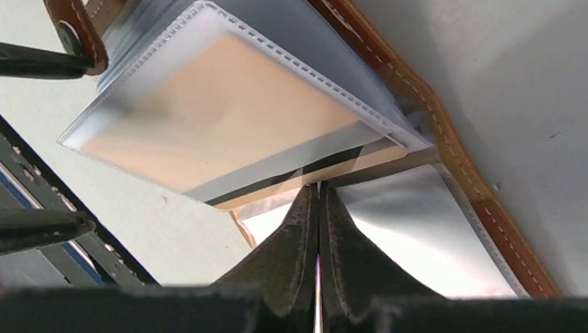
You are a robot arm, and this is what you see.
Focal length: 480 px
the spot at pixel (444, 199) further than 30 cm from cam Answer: No
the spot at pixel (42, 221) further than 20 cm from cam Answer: No
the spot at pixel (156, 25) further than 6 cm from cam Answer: Yes
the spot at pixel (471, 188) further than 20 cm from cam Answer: No
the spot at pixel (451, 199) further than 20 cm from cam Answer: No
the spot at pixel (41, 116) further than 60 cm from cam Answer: No
